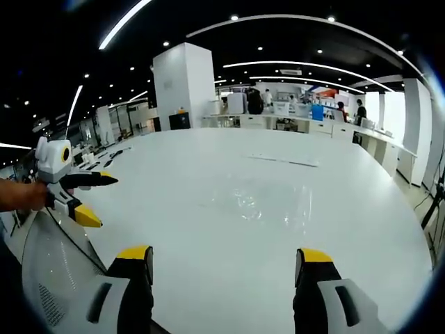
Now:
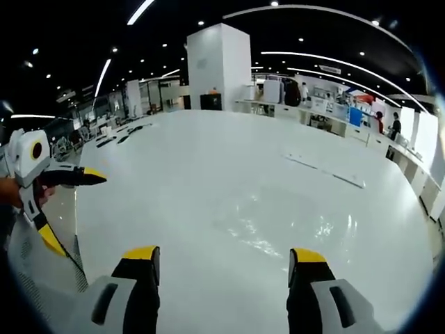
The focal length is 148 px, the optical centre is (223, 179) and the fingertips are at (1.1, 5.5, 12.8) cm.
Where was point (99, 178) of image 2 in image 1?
[112, 179]
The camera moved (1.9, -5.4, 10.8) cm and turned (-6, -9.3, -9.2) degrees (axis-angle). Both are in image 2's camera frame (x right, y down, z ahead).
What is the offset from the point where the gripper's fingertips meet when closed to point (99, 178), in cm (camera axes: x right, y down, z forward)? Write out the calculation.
Match in image 1: (112, 179)
Lens distortion: too large to triangulate
Estimated depth ≈ 20.1 cm
Right of the camera ≈ -22.7 cm
Down from the camera ≈ -0.2 cm
Offset = (right, down, depth) − fingertips = (-22.7, -0.2, 20.1) − (1.1, 5.5, 12.8) = (-23.8, -5.7, 7.3) cm
Between the fingers? no
